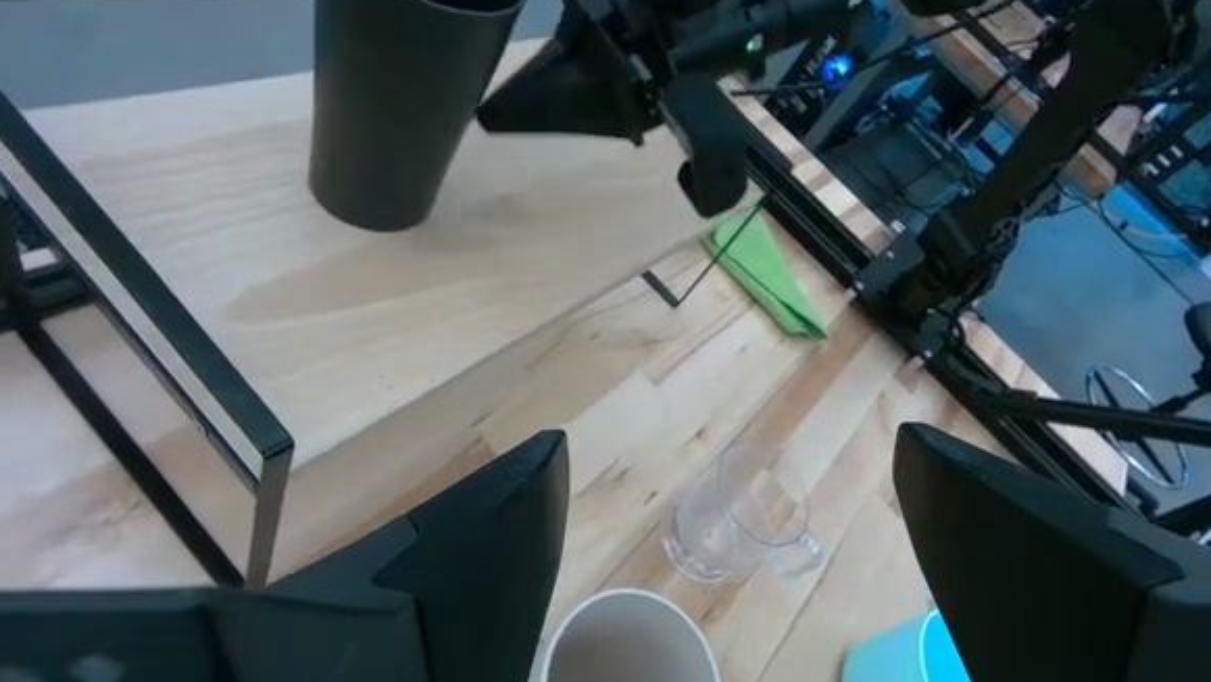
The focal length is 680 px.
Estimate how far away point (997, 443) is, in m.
0.771
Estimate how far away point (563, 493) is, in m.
0.101
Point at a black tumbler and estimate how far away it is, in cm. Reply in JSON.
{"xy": [417, 15], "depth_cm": 23.7}
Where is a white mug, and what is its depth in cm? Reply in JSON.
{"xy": [626, 655], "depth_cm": 34.9}
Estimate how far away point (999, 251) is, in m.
0.678
